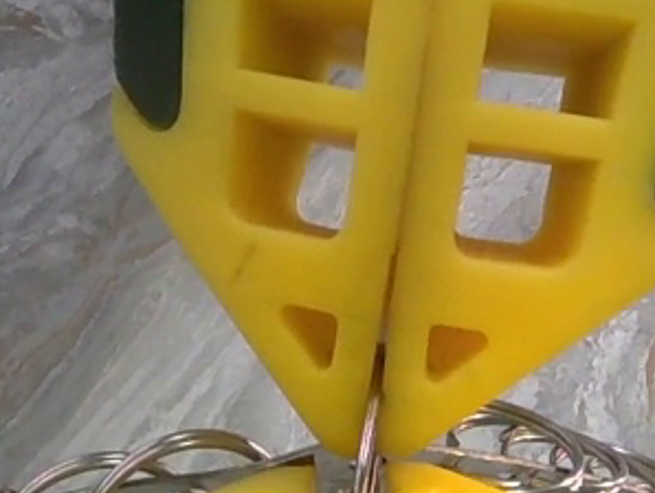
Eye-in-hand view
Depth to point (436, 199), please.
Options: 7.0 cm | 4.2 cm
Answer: 7.0 cm
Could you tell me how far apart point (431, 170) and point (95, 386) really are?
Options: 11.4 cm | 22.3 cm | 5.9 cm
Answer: 22.3 cm
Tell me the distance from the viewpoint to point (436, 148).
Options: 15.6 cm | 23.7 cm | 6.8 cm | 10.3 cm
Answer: 6.8 cm
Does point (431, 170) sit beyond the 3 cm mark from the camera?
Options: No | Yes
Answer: Yes
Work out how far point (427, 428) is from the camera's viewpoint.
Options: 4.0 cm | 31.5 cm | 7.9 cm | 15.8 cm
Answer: 7.9 cm
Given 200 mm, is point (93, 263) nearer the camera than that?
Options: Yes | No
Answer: No
